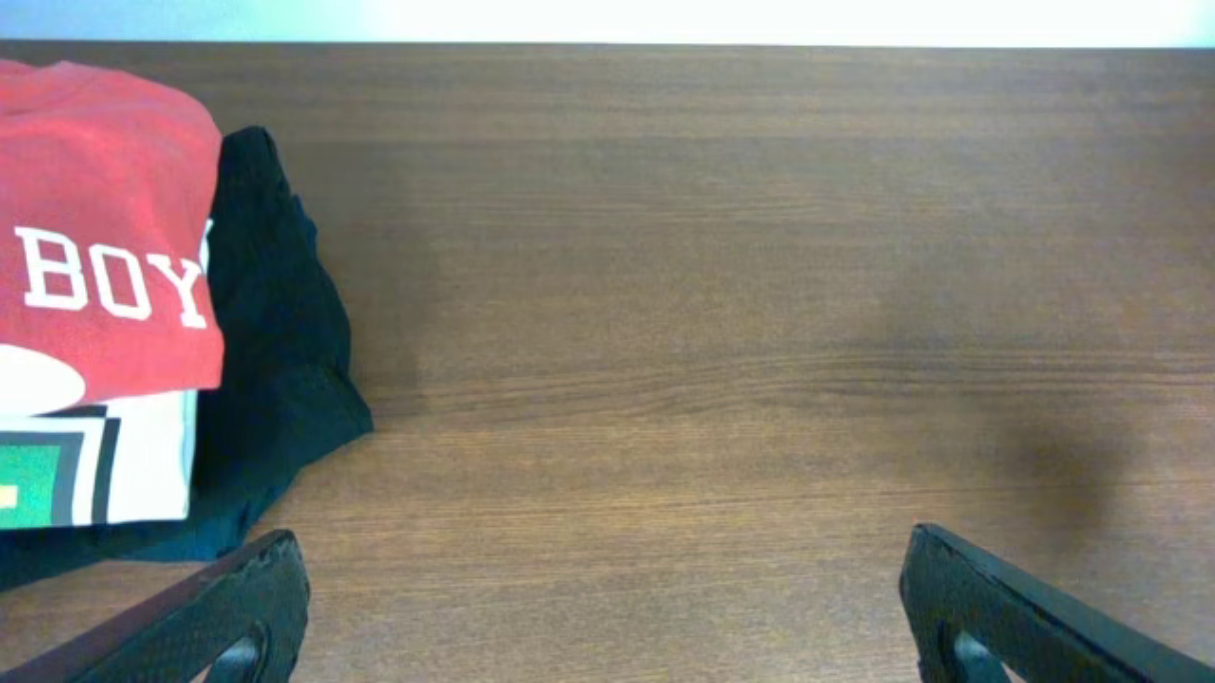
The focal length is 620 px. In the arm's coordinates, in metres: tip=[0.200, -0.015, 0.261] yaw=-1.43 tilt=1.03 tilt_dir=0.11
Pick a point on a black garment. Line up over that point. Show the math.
Black garment: at (285, 410)
Where the gripper would land: below the image
Gap right in the image ≈ -0.166 m
Gap up in the image ≈ 0.127 m
Image right, in the arm's axes = (cos(yaw), sin(yaw)) = (cos(-1.43), sin(-1.43)) = (0.140, -0.990)
Image up, in the arm's axes = (-sin(yaw), cos(yaw)) = (0.990, 0.140)
Move = gap right * image right + gap up * image up = -0.166 * (0.140, -0.990) + 0.127 * (0.990, 0.140) = (0.102, 0.182) m
Target = tip + move = (0.200, -0.015) + (0.102, 0.182) = (0.302, 0.167) m
Length of the move = sqrt(0.102^2 + 0.182^2) = 0.209 m
Lined up before the move (within 0.02 m)? 0.209 >= 0.02, so no
